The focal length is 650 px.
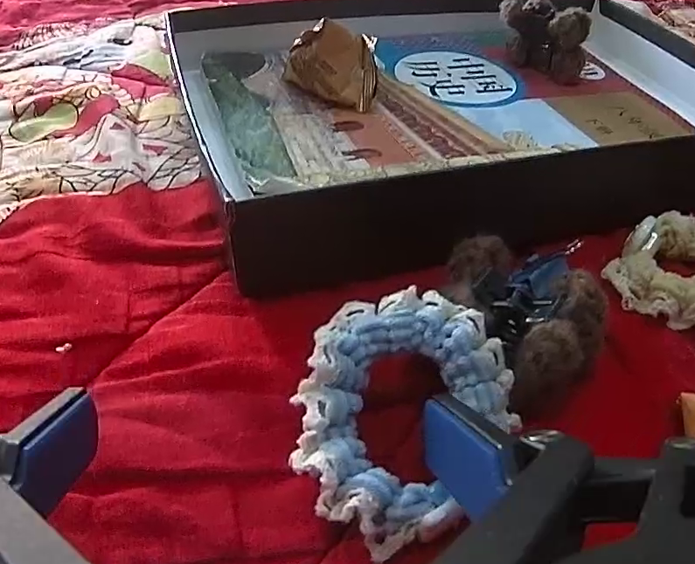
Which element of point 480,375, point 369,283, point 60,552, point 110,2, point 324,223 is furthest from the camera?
point 110,2

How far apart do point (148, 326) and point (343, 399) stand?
0.080m

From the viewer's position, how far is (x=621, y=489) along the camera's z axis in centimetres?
9.5

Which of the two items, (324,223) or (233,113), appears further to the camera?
(233,113)

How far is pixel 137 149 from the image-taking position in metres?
0.299

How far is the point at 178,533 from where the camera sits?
0.155 meters

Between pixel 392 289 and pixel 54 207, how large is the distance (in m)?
0.149

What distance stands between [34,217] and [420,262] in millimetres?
161

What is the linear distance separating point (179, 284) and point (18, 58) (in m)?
0.296

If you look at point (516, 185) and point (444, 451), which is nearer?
point (444, 451)

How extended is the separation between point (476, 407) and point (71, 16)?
47.8 centimetres

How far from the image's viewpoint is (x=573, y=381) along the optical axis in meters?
0.191

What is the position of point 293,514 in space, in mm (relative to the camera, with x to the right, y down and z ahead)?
(-13, 61, 162)

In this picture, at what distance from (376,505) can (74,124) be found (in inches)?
10.63

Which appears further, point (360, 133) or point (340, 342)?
point (360, 133)

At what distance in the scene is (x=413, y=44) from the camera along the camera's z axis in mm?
403

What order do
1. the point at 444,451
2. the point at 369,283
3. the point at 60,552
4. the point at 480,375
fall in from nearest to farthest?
the point at 60,552, the point at 444,451, the point at 480,375, the point at 369,283

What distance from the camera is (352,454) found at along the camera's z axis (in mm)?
161

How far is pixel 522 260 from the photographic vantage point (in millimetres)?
245

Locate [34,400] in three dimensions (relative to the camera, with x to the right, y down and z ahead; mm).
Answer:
(-96, 38, 184)

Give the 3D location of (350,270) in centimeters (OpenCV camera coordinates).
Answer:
(0.1, -0.4, 22.7)

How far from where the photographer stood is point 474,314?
0.179m

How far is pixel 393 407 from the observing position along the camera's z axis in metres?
0.189
